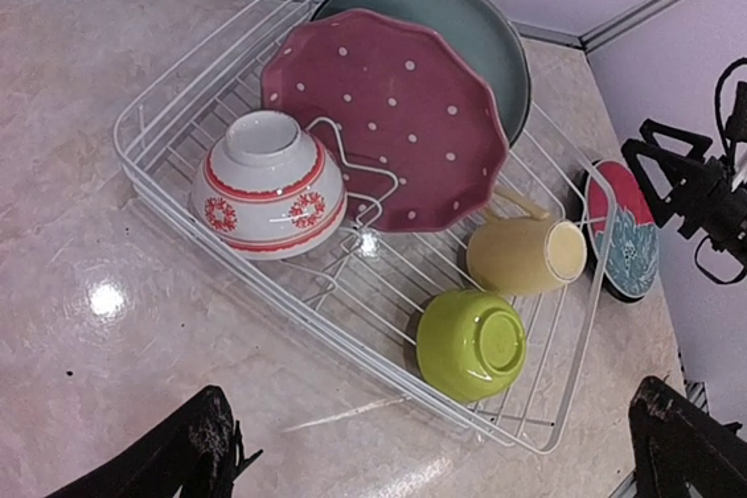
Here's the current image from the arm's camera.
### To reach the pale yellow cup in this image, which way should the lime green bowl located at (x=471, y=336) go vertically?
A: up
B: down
A

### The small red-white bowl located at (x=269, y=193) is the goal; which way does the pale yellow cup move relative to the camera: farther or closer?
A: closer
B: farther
A

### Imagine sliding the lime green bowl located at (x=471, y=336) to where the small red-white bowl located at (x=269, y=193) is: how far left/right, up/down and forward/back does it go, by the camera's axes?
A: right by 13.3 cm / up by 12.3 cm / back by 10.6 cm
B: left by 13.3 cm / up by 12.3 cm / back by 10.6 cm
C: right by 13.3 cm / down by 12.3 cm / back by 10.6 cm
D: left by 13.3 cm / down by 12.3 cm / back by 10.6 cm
B

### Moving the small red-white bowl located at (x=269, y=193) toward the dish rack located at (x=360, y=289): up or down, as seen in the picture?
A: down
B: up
A

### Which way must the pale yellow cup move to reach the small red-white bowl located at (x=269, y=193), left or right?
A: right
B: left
B

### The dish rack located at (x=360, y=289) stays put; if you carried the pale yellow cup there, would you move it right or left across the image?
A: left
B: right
A

